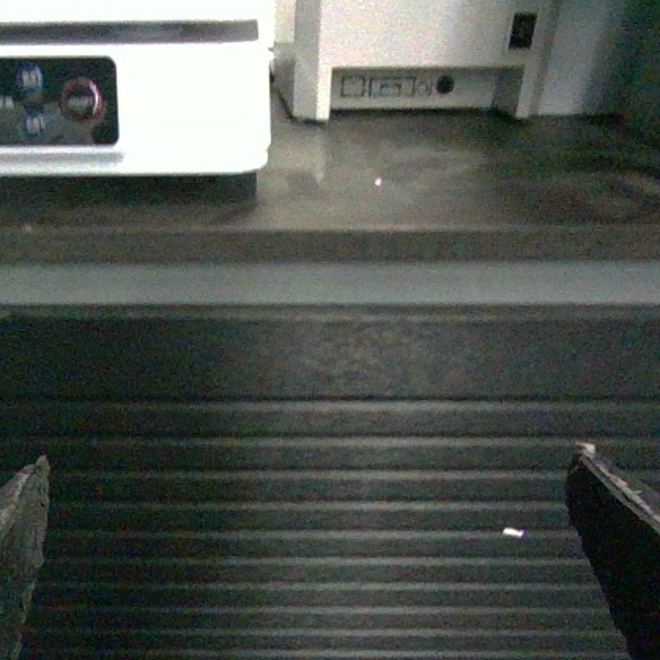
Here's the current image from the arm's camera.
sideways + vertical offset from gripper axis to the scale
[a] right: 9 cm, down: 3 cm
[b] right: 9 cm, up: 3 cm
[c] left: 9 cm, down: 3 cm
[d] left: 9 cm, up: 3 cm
d
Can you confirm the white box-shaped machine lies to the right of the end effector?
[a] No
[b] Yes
b
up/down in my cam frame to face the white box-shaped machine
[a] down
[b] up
b
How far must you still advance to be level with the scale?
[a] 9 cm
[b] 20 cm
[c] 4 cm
b
